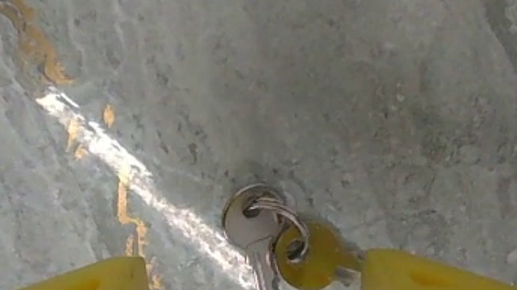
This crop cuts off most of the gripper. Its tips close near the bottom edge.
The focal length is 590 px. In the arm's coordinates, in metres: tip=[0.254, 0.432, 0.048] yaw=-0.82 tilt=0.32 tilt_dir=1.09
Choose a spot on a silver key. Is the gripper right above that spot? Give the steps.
Silver key: at (254, 232)
Going straight down, the gripper lands at: (269, 208)
Error right in the picture: about -0.003 m
Error up in the picture: about -0.006 m
Picture right, in the arm's axes = (cos(yaw), sin(yaw)) = (cos(-0.82), sin(-0.82)) = (0.682, -0.731)
Picture up, in the arm's axes = (-sin(yaw), cos(yaw)) = (0.731, 0.682)
Move = error right * picture right + error up * picture up = -0.003 * (0.682, -0.731) + (-0.006) * (0.731, 0.682) = (-0.006, -0.002) m
New position = tip + move = (0.254, 0.432) + (-0.006, -0.002) = (0.248, 0.430) m
Length of the move = sqrt((-0.006)^2 + (-0.002)^2) = 0.006 m
Lined up (within 0.02 m)? 0.006 < 0.02, so yes
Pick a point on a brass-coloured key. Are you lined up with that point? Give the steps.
Brass-coloured key: at (310, 253)
Going straight down, the gripper lands at: (269, 208)
Error right in the picture: about 0.010 m
Error up in the picture: about -0.009 m
Picture right, in the arm's axes = (cos(yaw), sin(yaw)) = (cos(-0.82), sin(-0.82)) = (0.682, -0.731)
Picture up, in the arm's axes = (-sin(yaw), cos(yaw)) = (0.731, 0.682)
Move = error right * picture right + error up * picture up = 0.010 * (0.682, -0.731) + (-0.009) * (0.731, 0.682) = (0.000, -0.013) m
New position = tip + move = (0.254, 0.432) + (0.000, -0.013) = (0.254, 0.419) m
Length of the move = sqrt(0.000^2 + (-0.013)^2) = 0.013 m
Lined up (within 0.02 m)? 0.013 < 0.02, so yes
